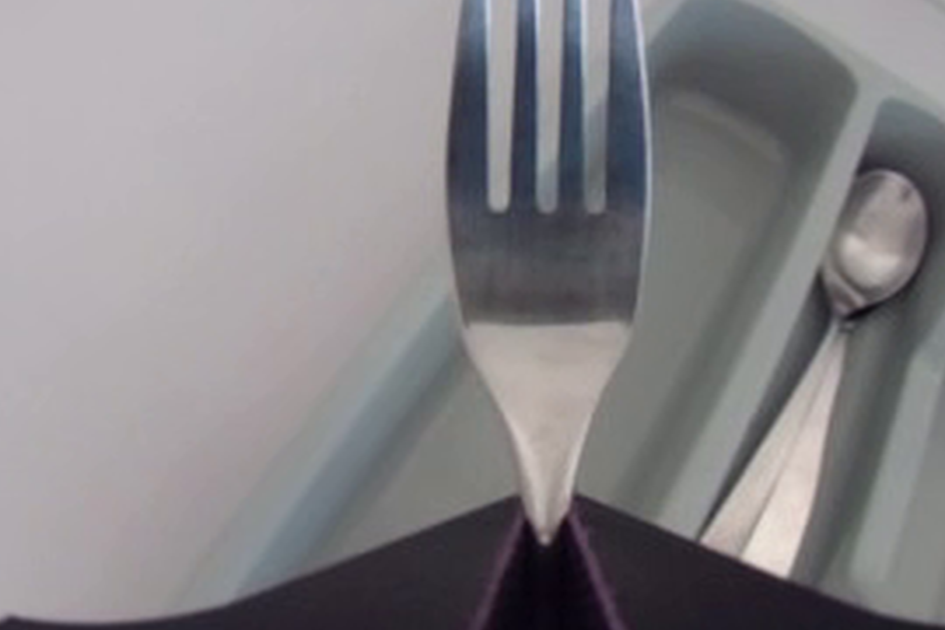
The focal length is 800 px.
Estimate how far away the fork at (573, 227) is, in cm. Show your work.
Actual size ≈ 2.4 cm
Endpoints: (449, 227), (645, 227)
Size in pixels = 645 − 449 = 196 px
Depth = focal length × actual size ÷ size in pixels = 800 × 2.4 ÷ 196 = 9.8 cm
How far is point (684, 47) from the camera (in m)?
0.31
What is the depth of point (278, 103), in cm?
28.9
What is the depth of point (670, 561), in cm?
7.0
